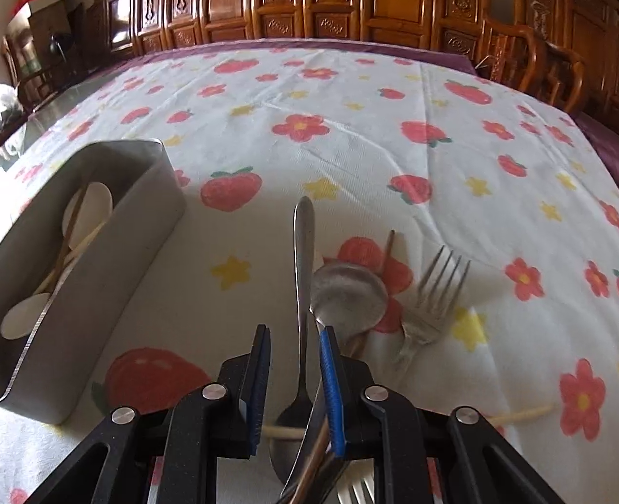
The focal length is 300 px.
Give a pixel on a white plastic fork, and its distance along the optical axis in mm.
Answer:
[353, 478], 107 mm

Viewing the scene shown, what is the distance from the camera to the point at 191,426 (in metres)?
0.058

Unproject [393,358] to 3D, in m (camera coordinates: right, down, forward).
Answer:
(0.044, 0.055, 0.144)

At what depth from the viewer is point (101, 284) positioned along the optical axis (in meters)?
0.142

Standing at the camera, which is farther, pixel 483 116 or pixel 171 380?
pixel 483 116

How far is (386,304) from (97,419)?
18.2 cm

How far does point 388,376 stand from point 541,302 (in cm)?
12.3

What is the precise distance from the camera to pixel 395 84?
357mm

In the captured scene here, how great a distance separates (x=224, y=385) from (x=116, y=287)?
124 millimetres

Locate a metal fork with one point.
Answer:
(434, 294)

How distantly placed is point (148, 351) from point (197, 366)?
3.4 cm

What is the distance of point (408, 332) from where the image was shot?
15.2 cm

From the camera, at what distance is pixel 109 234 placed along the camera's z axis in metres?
0.141

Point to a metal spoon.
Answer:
(302,274)

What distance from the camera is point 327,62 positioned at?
418mm

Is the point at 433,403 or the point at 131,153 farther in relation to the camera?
the point at 131,153

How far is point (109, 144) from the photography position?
20.1cm

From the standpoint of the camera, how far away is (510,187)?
0.738 ft

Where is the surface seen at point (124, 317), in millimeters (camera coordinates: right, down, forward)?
(-118, 41, 161)
